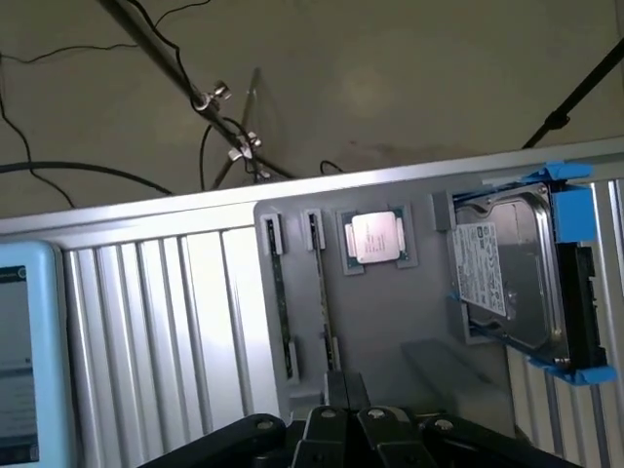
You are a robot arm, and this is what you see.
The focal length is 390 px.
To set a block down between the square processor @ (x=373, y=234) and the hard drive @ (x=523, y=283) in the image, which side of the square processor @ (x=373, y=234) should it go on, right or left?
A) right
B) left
A) right
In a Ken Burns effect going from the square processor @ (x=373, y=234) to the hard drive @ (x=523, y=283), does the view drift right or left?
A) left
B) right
B) right
